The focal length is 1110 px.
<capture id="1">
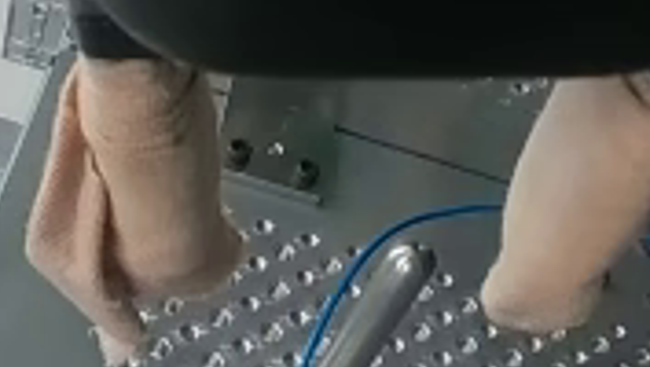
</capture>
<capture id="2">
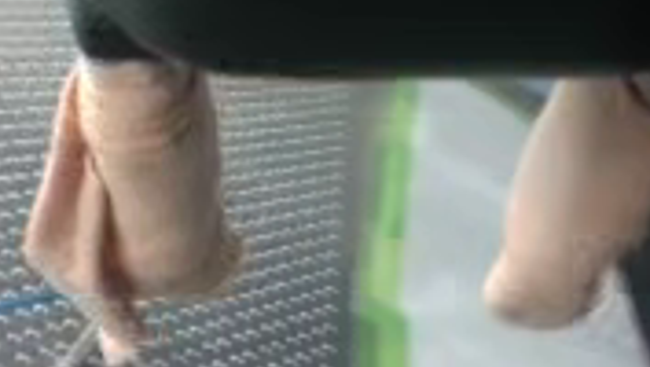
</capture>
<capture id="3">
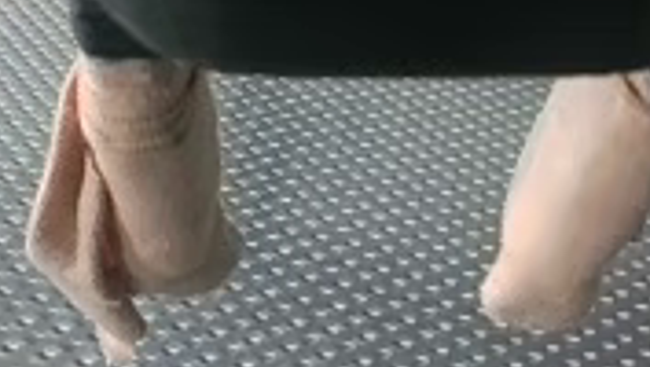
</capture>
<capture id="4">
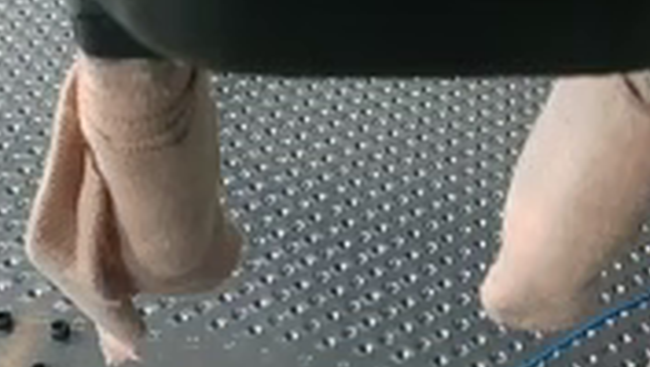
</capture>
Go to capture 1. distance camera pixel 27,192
431 mm

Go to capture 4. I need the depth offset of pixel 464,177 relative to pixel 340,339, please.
125 mm

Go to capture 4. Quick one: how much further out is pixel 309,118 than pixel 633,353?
143 mm

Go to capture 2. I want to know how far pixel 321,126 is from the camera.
987 mm

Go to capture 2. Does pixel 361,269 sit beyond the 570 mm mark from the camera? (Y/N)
Y

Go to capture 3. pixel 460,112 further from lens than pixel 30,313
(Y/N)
Y

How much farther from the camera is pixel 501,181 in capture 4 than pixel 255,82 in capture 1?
212 mm

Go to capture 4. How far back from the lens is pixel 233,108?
751 mm

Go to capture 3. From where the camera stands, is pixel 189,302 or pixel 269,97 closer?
pixel 189,302

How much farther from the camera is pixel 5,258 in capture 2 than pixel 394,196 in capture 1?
184 mm

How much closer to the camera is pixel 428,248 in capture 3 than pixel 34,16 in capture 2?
181 mm

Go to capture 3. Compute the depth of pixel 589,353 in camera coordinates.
615 mm

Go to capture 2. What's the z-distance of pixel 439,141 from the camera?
1094 mm

